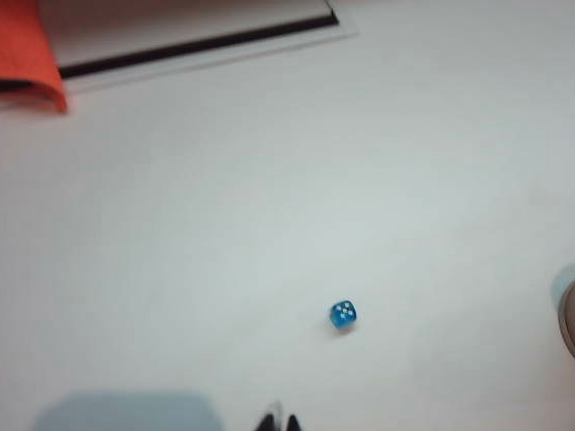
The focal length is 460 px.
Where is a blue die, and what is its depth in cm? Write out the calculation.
Position in the image: (343, 315)
Opposite edges: (329, 320), (357, 311)
Size in the image = sqrt((357 - 329)**2 + (320 - 311)**2) = 29 px
True size ~ 1.6 cm
Distance = focal length * true size / size in the image = 460 * 1.6 / 29 = 25.4 cm
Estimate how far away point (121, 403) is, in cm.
23.7
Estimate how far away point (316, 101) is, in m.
0.34
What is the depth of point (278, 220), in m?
0.29
